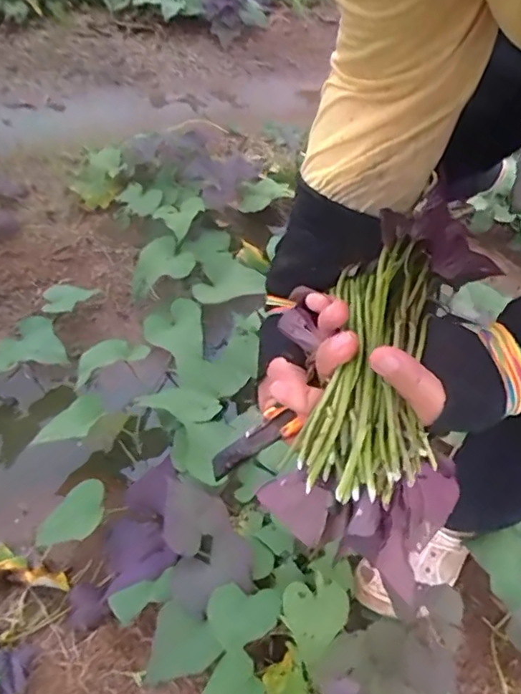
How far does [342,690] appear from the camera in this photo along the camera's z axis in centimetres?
55.2

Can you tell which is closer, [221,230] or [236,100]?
[221,230]

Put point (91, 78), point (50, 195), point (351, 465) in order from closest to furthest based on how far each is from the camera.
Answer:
point (351, 465) < point (50, 195) < point (91, 78)

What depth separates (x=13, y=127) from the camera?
5.760 ft

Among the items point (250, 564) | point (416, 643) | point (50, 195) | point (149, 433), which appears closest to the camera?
point (416, 643)

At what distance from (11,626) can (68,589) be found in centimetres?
8.0

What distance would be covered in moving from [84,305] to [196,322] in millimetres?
276

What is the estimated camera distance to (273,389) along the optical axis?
14.67 inches

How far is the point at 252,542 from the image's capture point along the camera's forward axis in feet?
2.363

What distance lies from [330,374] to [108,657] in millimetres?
562

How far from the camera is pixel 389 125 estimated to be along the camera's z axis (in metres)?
0.401

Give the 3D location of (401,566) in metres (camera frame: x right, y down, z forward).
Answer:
(0.105, 0.164, 0.416)

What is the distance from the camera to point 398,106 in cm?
39.1

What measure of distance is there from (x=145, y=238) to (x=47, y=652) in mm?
783

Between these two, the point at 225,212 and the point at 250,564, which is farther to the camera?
the point at 225,212

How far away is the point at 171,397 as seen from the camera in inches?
34.79

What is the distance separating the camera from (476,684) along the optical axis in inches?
27.48

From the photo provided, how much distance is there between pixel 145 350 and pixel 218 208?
0.369 meters

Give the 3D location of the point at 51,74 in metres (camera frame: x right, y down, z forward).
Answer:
(-0.746, -0.978, 2.061)

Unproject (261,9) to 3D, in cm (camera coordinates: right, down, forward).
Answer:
(0.7, -136.7, 228.2)

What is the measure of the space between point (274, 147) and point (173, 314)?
72.1cm

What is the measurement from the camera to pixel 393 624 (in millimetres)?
606

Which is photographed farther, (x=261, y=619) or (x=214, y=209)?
(x=214, y=209)
